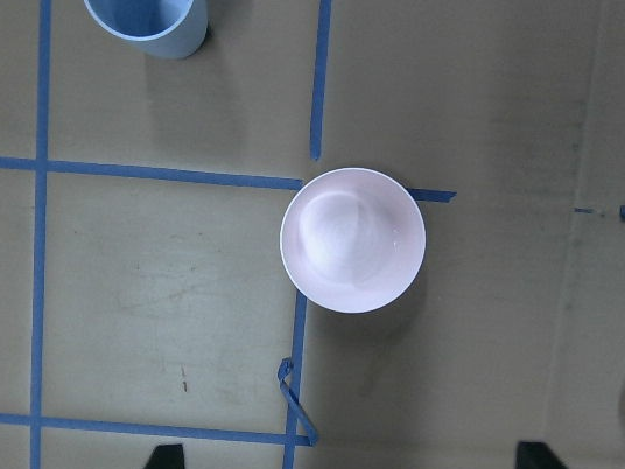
What depth would a depth sensor at the camera report for the spot at 114,331? I need it in cm. No need to be exact. Depth: 49 cm.
Find the pink bowl and give the pixel. 351,240
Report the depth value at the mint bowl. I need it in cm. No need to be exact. I can't answer that: there isn't a mint bowl in the photo.
The spot at 407,256: less than 100 cm from camera? Yes
